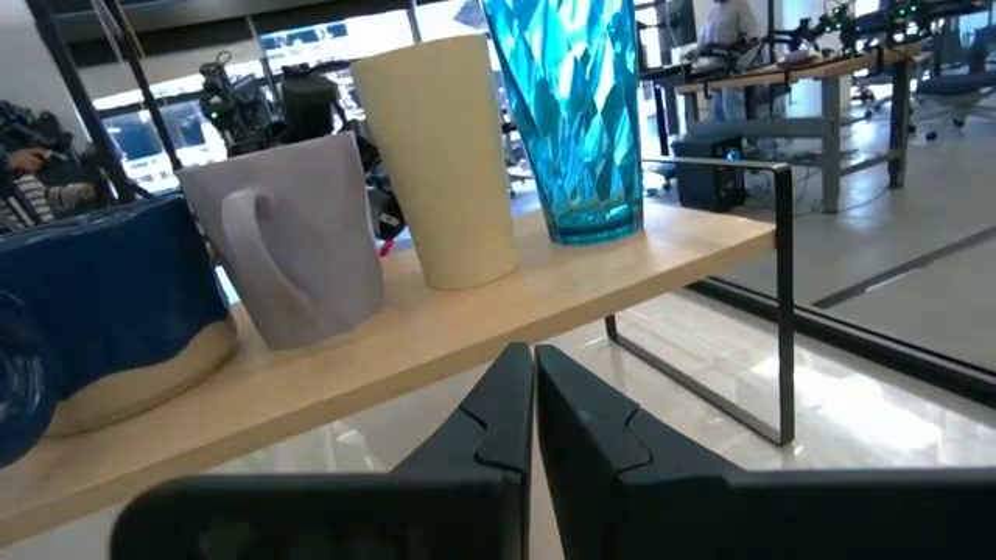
Input: To push the dark blue mug away from the teal tumbler, should I put my hand on the left or right side of the dark blue mug, as seen from the camera?
Output: Right
Input: Turned upside down by a half turn, would the image show the dark blue mug in its left half?
Output: No
Input: If a box is put right beside the cup on its right-hand side in the picture, is it horizontally closer to the teal tumbler than the cup is?
Output: Yes
Input: Is the cup neither left of the centre nor in the exact middle of the photo?
Output: No
